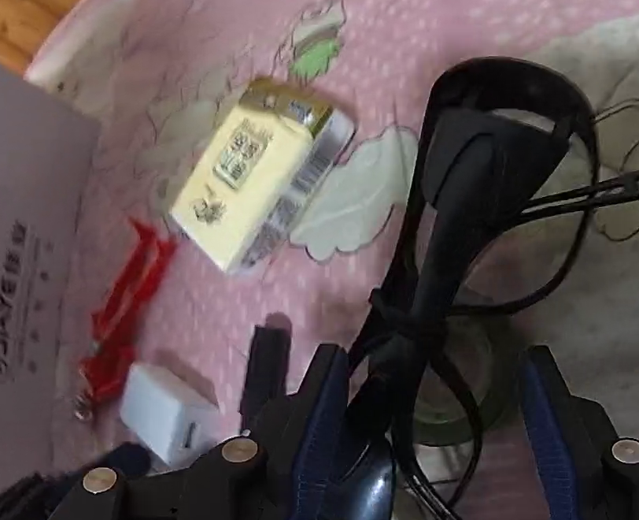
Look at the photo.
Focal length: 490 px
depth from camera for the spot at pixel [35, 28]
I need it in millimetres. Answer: It's 512 mm away.
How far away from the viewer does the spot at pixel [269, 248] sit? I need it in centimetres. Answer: Around 19.3 cm.
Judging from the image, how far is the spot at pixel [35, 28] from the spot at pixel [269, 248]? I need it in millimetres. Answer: It comes to 569 mm.
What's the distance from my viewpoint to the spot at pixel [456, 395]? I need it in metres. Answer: About 0.126 m.
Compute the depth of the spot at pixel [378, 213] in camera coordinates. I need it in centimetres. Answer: I'd say 17.4 cm.
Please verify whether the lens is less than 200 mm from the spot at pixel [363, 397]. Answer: Yes
